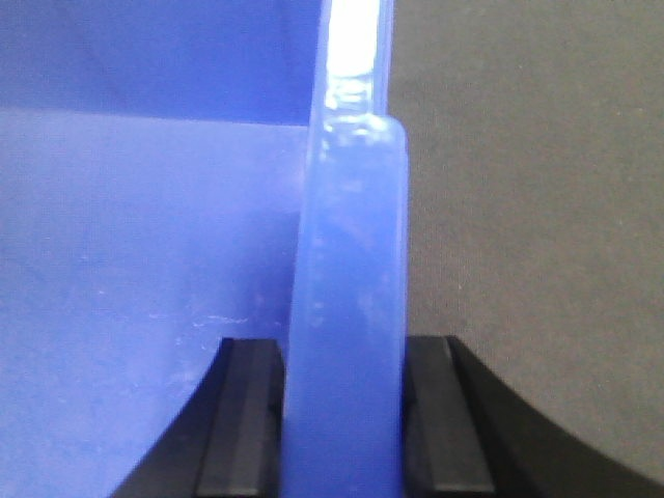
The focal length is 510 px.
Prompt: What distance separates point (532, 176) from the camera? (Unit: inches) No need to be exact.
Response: Point (532, 176) has a depth from the camera of 20in.

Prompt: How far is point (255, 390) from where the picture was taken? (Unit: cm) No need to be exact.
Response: The distance between the lens and point (255, 390) is 10cm.

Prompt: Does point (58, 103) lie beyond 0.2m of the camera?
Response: Yes

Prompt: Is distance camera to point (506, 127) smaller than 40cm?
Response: No

